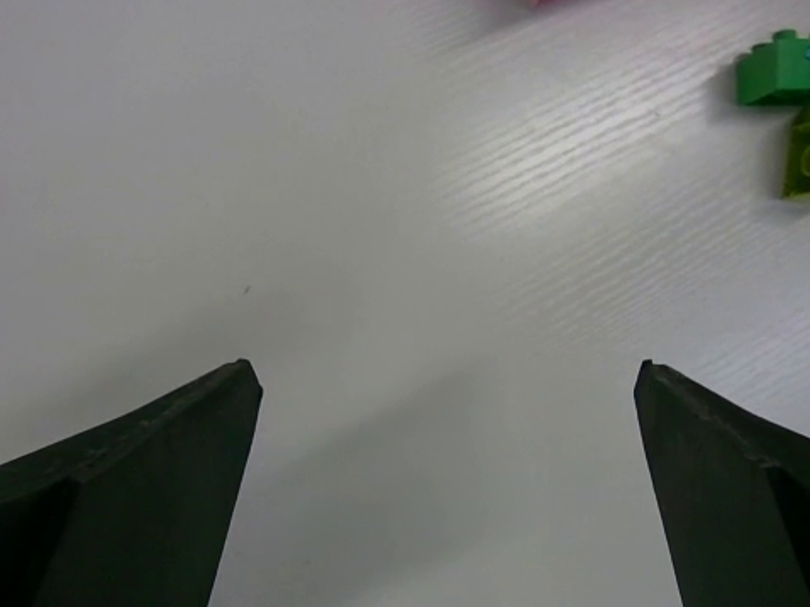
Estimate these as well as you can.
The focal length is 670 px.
### Suppose the picture were reflected as in a mirror. Where would the gripper sit relative to the green brick seen at [793, 68], right or left?
right

### If the gripper must move toward the green brick seen at [793, 68], should it shift left or right in this view?
right

